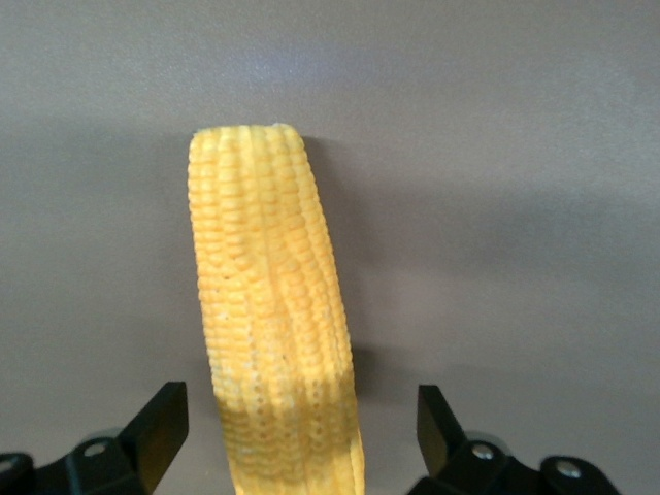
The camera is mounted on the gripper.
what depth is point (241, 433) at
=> 4.9 inches
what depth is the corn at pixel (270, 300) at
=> 4.6 inches
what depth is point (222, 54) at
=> 5.6 inches
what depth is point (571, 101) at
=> 5.6 inches
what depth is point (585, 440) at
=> 6.8 inches
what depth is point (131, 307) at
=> 6.6 inches
